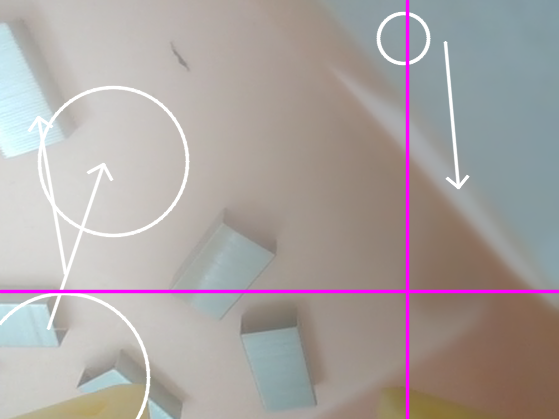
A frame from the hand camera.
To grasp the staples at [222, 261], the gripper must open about 13 mm.
